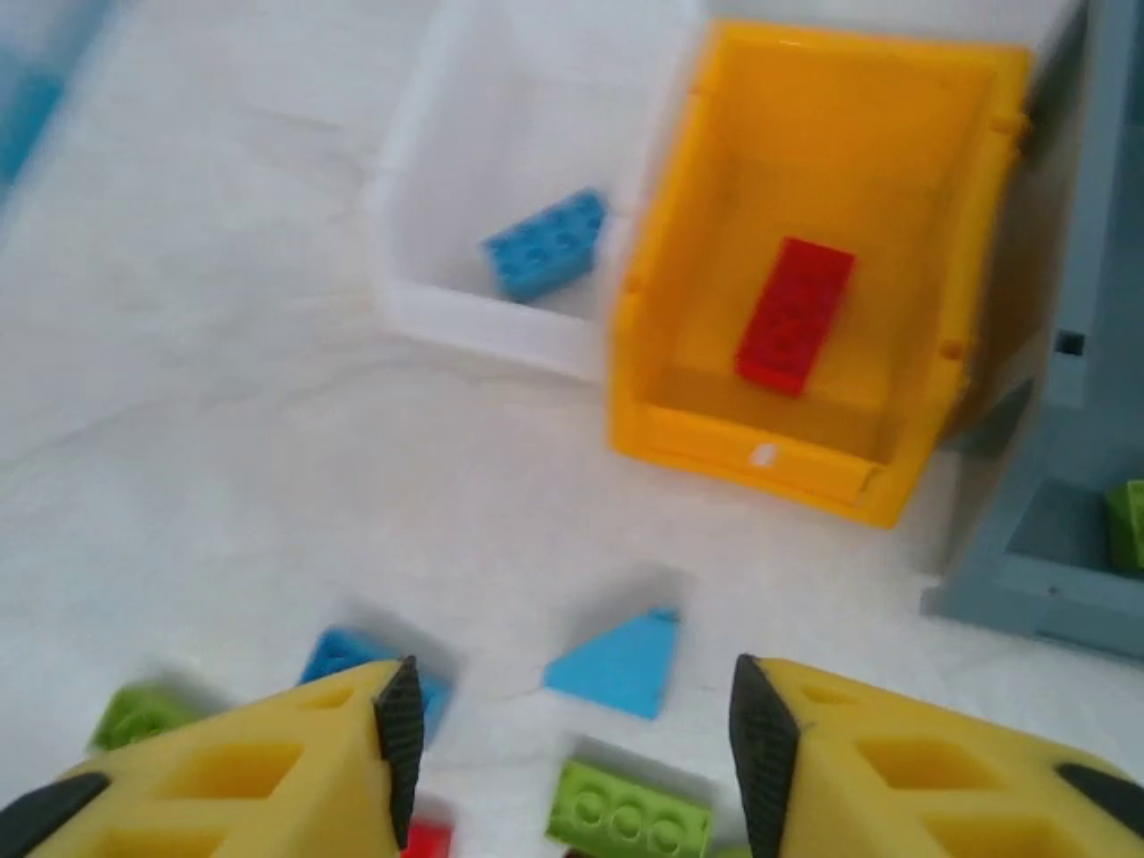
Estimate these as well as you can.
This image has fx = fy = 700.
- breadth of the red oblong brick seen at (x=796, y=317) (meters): 0.032
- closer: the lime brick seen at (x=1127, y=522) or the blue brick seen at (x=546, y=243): lime brick
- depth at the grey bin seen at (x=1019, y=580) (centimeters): 22.5
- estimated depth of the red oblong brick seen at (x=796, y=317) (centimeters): 30.8
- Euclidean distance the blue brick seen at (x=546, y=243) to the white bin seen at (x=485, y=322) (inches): 2.2
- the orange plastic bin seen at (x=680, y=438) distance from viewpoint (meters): 0.288
